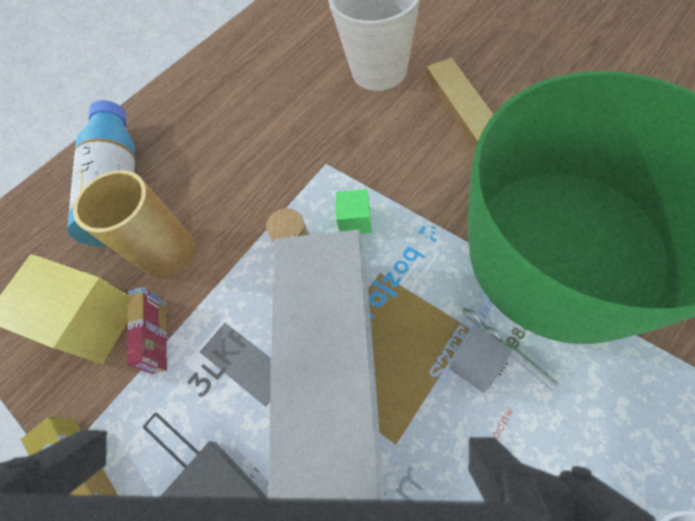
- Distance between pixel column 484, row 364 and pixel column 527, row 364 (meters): 0.038
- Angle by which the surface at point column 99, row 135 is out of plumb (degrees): 70
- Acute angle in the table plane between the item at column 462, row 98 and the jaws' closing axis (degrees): 67
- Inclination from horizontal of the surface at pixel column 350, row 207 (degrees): 0
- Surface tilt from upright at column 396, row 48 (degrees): 9
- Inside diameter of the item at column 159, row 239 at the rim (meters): 0.044
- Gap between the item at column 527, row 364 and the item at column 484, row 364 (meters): 0.004
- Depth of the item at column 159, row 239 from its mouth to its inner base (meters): 0.072
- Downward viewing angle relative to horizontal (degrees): 64
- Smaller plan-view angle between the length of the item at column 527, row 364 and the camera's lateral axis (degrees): 47
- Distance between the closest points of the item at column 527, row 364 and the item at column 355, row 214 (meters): 0.094
